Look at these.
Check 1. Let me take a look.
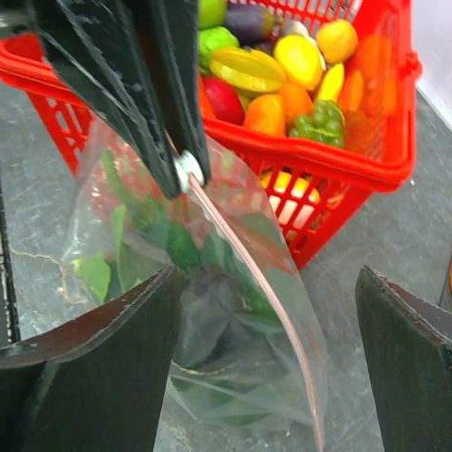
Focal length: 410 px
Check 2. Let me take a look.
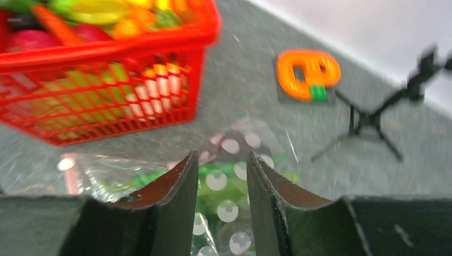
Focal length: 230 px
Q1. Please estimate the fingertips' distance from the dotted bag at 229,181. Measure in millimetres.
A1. Roughly 155 mm.

